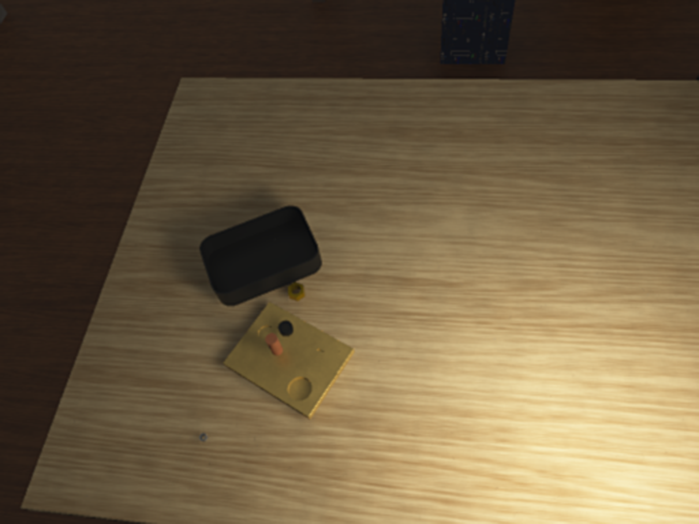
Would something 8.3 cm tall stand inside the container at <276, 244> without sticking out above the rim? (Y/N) N.
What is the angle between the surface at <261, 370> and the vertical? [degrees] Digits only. 90
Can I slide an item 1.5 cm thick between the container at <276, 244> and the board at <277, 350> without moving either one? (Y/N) Y.
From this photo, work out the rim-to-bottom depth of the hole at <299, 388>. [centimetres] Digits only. 1.0
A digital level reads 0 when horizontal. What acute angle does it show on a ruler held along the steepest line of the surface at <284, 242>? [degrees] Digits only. 0
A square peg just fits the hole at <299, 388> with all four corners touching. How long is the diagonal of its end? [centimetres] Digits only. 4.5
